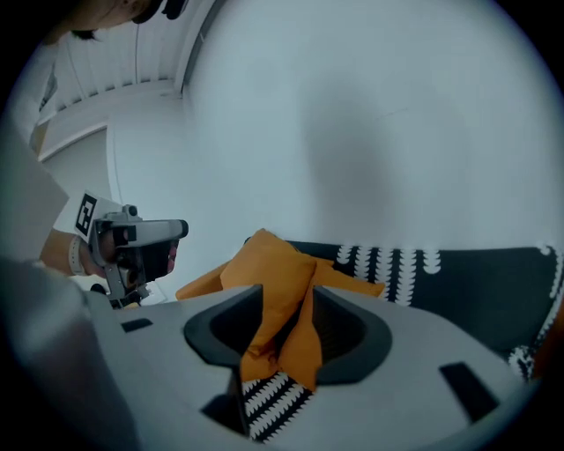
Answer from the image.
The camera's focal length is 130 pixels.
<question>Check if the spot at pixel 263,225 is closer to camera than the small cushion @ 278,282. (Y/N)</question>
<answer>N</answer>
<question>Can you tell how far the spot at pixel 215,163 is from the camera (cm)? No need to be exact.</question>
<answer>The depth is 103 centimeters.</answer>
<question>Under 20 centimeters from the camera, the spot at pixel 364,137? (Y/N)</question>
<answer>N</answer>
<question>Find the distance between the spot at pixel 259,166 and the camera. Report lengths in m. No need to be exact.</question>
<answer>Maybe 0.63 meters.</answer>
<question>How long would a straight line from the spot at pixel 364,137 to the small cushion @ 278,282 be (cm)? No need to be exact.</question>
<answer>Roughly 47 centimeters.</answer>
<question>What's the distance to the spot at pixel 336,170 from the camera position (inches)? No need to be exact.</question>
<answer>15 inches or so.</answer>
